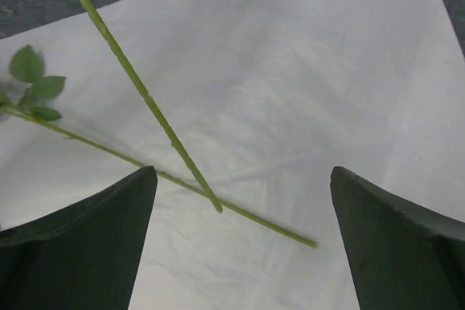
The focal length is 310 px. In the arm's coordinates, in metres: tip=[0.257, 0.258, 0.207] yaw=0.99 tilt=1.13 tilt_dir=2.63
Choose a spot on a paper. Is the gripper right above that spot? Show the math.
Paper: at (309, 58)
Where the gripper would land: (269, 196)
Gap right in the picture ≈ 0.050 m
Gap up in the picture ≈ 0.155 m
Picture right, in the arm's axes = (cos(yaw), sin(yaw)) = (cos(0.99), sin(0.99)) = (0.549, 0.836)
Picture up, in the arm's axes = (-sin(yaw), cos(yaw)) = (-0.836, 0.549)
Move = gap right · picture right + gap up · picture up = 0.050 · (0.549, 0.836) + 0.155 · (-0.836, 0.549) = (-0.102, 0.127) m
New position = tip + move = (0.257, 0.258) + (-0.102, 0.127) = (0.155, 0.385) m
Length of the move = √((-0.102)² + 0.127²) = 0.163 m
Lined up (within 0.02 m)? 0.163 ≥ 0.02, so no
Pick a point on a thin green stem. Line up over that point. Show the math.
Thin green stem: at (7, 110)
Where the gripper would land: (269, 196)
Gap right in the picture ≈ -0.334 m
Gap up in the picture ≈ 0.111 m
Picture right, in the arm's axes = (cos(yaw), sin(yaw)) = (cos(0.99), sin(0.99)) = (0.549, 0.836)
Picture up, in the arm's axes = (-sin(yaw), cos(yaw)) = (-0.836, 0.549)
Move = gap right · picture right + gap up · picture up = -0.334 · (0.549, 0.836) + 0.111 · (-0.836, 0.549) = (-0.276, -0.218) m
New position = tip + move = (0.257, 0.258) + (-0.276, -0.218) = (-0.019, 0.040) m
Length of the move = √((-0.276)² + (-0.218)²) = 0.352 m
Lined up to begin with (within 0.02 m)? 0.352 ≥ 0.02, so no
